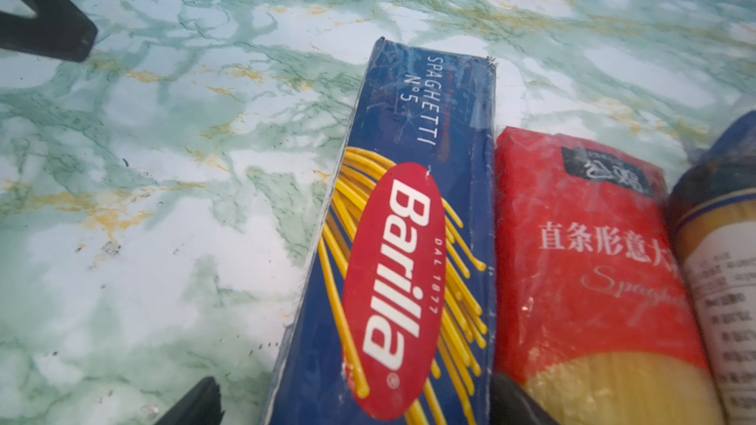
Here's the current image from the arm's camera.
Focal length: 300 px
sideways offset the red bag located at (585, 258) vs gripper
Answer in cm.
right 8.5 centimeters
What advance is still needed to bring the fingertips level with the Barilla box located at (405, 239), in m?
0.027 meters
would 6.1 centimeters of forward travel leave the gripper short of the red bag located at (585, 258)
no
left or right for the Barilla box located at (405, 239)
right
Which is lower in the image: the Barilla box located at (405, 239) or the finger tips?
the finger tips
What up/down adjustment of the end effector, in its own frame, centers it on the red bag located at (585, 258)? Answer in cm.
up 2.8 centimeters
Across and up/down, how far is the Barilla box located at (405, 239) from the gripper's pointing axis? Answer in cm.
right 1.9 centimeters; up 3.7 centimeters
